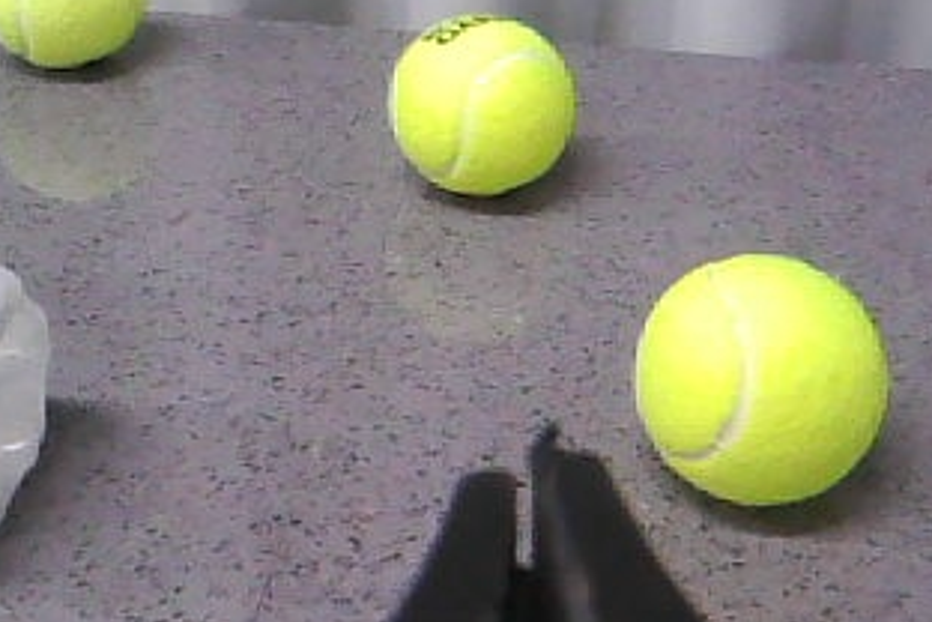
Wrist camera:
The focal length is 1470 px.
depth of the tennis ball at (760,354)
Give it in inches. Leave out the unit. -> 14.5
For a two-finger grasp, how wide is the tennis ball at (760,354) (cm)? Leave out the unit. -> 6.5
